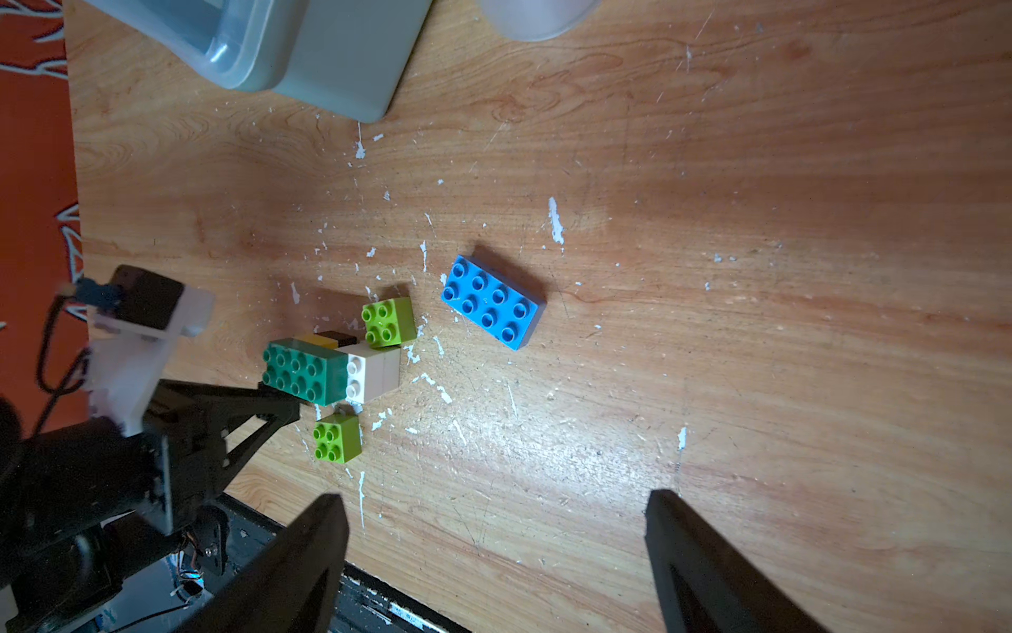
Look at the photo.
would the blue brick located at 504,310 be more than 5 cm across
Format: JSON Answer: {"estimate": false}
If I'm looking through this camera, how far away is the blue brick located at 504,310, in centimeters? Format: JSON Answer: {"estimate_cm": 22.2}
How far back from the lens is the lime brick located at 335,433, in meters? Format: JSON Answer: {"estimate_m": 0.293}
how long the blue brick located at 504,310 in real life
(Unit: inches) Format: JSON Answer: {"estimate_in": 2.6}
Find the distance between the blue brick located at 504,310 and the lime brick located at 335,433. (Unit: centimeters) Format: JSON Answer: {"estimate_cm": 18.2}
